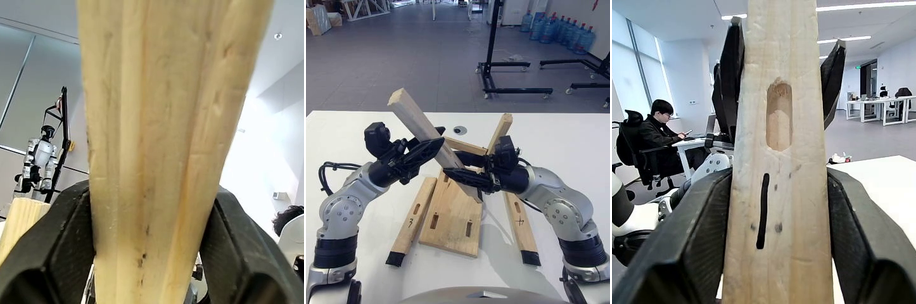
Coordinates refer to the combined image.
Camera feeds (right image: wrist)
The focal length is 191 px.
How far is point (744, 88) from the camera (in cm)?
9.5
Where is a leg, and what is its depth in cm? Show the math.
Pixel: (778, 190)
Edge pixels: (734, 152), (825, 152)
Span in pixels = 825 − 734 = 91 px
True span ≈ 4.0 cm
Depth = focal length × true span ÷ span in pixels = 191 × 4.0 ÷ 91 = 8.4 cm
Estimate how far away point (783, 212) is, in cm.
7.7
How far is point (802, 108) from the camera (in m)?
0.09
